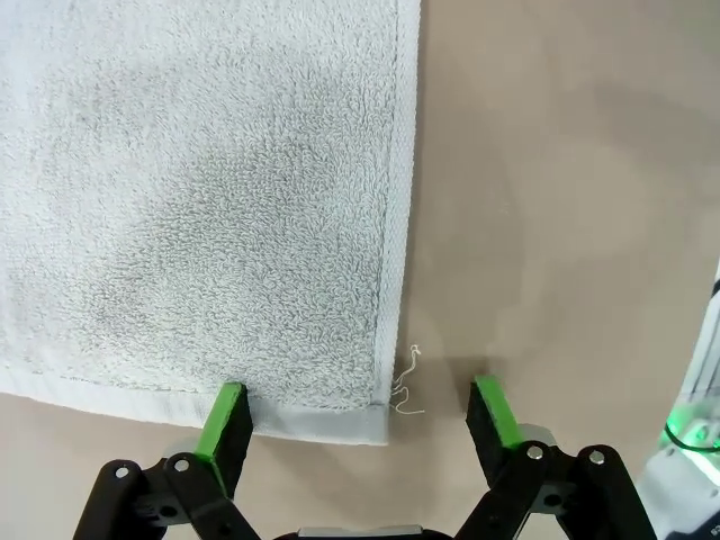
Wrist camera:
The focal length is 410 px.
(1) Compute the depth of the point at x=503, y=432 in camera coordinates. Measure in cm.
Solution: Somewhere near 10.5cm.
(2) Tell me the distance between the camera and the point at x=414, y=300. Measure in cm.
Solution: About 13.4cm from the camera.
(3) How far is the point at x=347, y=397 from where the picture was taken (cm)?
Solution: The camera is 14.6cm from the point at x=347, y=397.
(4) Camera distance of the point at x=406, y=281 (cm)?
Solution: 13.2cm.
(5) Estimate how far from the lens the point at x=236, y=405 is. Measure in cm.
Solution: About 12.7cm from the camera.
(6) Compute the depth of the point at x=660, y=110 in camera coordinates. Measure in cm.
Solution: 11.3cm from the camera.
